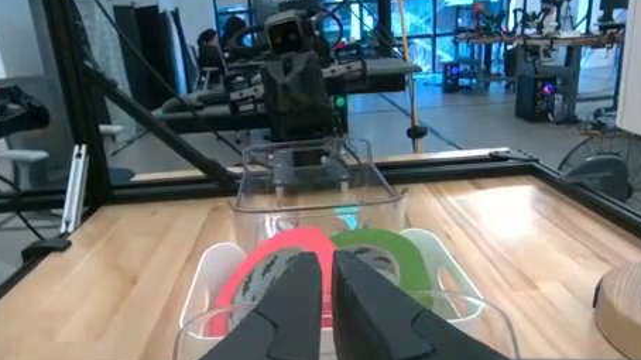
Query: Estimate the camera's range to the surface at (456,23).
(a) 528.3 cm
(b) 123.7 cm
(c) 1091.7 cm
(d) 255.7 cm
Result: a
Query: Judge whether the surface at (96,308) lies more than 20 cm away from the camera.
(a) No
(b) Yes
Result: b
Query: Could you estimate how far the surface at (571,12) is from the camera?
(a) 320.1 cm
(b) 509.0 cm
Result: b
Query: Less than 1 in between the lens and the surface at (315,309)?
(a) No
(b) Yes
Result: a
